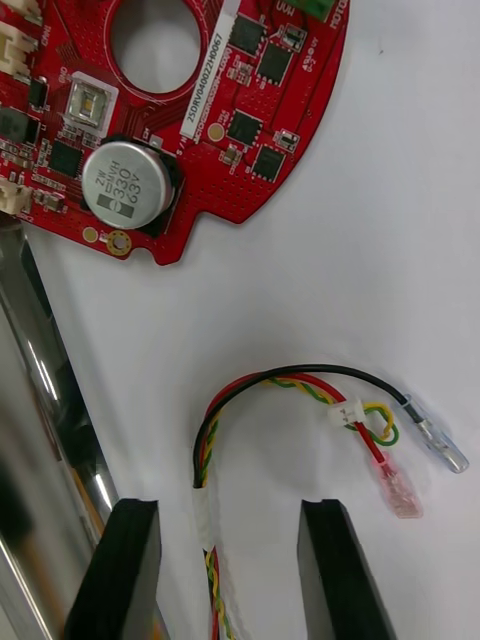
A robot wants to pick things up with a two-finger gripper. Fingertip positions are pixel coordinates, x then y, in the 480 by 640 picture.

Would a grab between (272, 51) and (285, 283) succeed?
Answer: No

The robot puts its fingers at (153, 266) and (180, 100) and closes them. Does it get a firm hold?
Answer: Yes

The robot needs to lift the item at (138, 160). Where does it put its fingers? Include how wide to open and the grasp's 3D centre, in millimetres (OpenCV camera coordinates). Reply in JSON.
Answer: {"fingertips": [[118, 84], [158, 267]], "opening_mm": 38, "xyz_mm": [-20, -29, 84]}

